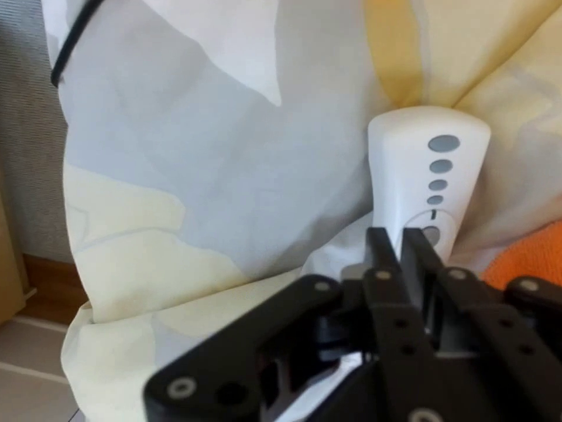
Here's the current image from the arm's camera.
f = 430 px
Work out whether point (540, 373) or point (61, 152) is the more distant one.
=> point (61, 152)
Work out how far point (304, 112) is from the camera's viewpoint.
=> 23.8 centimetres
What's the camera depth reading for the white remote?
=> 19.6 centimetres
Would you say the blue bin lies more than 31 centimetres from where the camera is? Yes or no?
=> I can't tell, because I don't see any blue bin.
